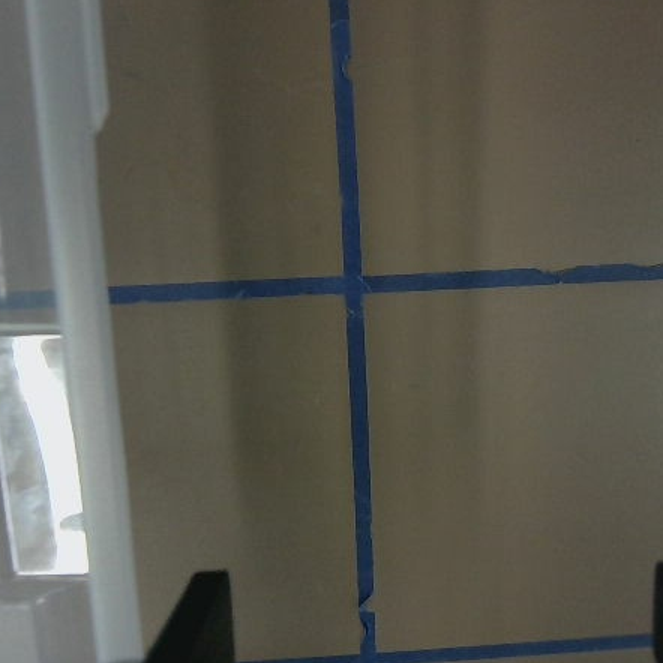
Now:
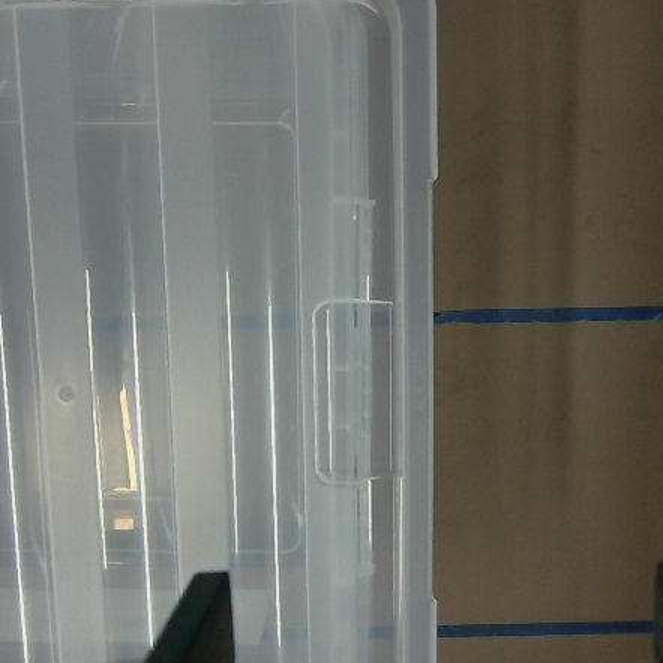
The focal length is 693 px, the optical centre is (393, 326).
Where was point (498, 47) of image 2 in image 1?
out of view
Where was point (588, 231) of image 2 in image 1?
[135, 185]
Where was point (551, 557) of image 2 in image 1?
[142, 591]
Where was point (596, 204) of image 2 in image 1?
[141, 148]
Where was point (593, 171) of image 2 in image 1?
[131, 103]
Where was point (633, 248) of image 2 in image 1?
[199, 205]
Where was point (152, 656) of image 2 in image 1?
on the gripper
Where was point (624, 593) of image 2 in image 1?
[239, 629]
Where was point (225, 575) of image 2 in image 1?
on the gripper
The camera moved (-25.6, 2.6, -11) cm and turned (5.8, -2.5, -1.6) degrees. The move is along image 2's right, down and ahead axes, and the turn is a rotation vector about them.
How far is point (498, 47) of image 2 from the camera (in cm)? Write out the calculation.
In image 1: out of view, so can't triangulate
Estimated depth ≈ 47.4 cm
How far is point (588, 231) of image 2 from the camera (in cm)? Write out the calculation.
In image 1: (135, 185)
Lens distortion: small
With the camera's turn undone = (135, 185) rotated by (-5.8, 2.5, 1.6) degrees = (176, 252)
Disparity in x = 176 − 588 = -412 px
Pixels from centre = 176 − 393 = -217 px
Depth = (focal length × move right − pixels from centre × move ahead) ÷ disparity = (693 × (-25.6) − (-217) × (-11)) ÷ (-412) = (-17740.8 − 2387) ÷ (-412) = -20127.8 ÷ (-412) = 48.9 cm
